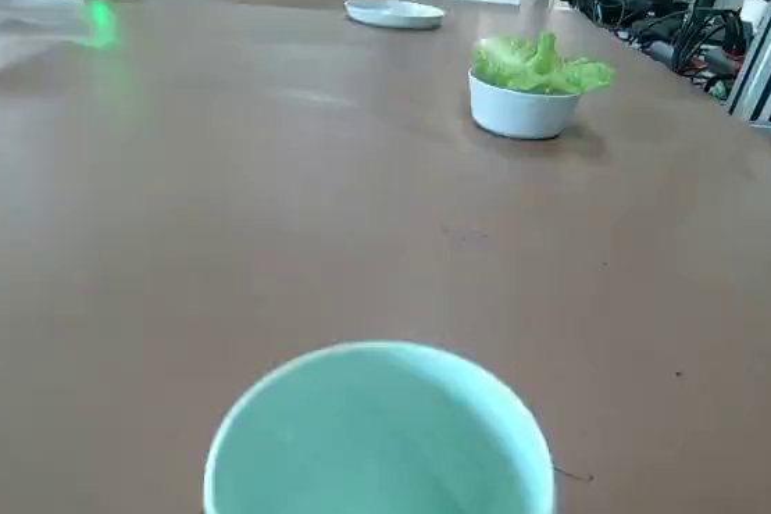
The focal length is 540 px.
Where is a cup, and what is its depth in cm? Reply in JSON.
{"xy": [379, 482], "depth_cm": 16.8}
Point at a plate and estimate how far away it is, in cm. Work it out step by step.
Position in the image: (371, 11)
Edges: (346, 10), (442, 18)
Size in pixels = √((442 - 346)² + (18 - 10)²) = 96 px
True size ≈ 17.2 cm
Depth = focal length · true size / size in pixels = 540 · 17.2 / 96 = 96.8 cm
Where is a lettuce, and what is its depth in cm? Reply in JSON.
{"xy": [513, 63], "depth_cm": 57.3}
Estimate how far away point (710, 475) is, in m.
0.23
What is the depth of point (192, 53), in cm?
68.9
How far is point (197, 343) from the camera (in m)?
0.26
